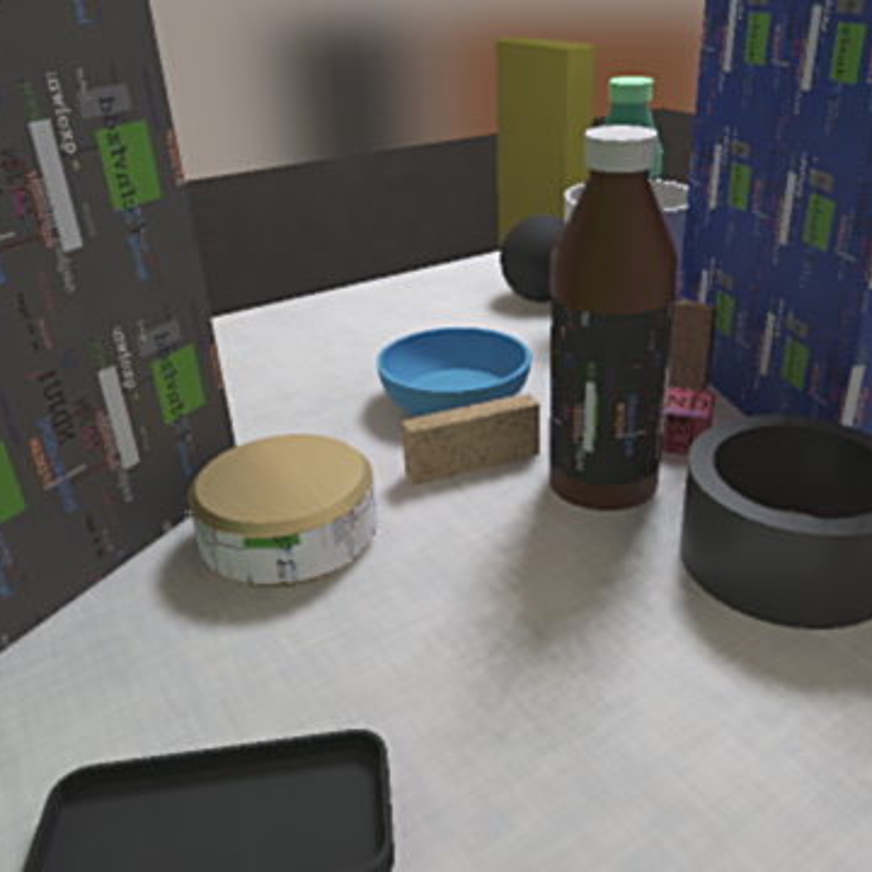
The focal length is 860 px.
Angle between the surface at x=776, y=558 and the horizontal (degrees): 90°
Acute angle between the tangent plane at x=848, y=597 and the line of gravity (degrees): 0°
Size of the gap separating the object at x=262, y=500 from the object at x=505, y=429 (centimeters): 3 cm
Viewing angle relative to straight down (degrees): 60°
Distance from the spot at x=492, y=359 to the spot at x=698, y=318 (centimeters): 14 cm
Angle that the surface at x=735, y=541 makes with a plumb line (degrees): 0°
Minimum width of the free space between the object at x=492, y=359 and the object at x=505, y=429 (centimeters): 2 cm
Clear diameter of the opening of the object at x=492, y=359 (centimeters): 9 cm
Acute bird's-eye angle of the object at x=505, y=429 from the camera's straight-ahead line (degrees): 72°
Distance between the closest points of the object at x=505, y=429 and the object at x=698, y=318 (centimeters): 10 cm
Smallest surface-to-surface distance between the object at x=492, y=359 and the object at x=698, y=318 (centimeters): 8 cm
